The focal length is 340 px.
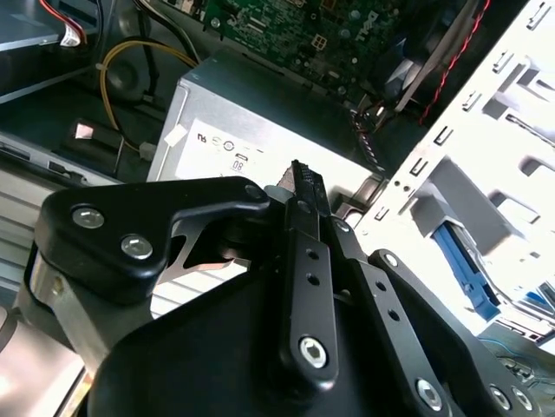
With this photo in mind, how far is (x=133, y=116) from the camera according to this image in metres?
0.35

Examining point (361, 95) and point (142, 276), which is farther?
point (361, 95)

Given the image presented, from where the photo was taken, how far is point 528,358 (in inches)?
69.20

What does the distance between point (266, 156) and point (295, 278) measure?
0.15m

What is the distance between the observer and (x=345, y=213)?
22.5 centimetres

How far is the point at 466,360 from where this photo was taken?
8.0cm

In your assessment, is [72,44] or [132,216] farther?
[72,44]

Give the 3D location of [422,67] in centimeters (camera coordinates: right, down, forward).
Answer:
(7.9, -7.5, 18.5)

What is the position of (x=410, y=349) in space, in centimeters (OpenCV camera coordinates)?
(2.8, 3.0, 7.2)

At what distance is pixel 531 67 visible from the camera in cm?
31.0

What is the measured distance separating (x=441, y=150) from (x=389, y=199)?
41mm

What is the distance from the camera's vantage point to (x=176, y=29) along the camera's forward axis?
305 millimetres

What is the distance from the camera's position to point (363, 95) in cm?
30.5

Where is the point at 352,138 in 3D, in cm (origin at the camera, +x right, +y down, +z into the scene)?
(5.8, -5.2, 26.0)

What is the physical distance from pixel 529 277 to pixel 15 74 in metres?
0.60

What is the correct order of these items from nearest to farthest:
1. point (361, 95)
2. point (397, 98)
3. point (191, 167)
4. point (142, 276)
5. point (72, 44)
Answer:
point (142, 276) < point (397, 98) < point (191, 167) < point (72, 44) < point (361, 95)

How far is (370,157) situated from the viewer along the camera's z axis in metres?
0.24

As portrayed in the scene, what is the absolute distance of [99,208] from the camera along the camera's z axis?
0.259 ft

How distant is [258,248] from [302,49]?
0.25 m

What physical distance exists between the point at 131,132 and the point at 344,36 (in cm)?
21.2

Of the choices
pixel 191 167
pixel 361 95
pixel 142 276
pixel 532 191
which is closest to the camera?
pixel 142 276

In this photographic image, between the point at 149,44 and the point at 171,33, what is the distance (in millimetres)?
34
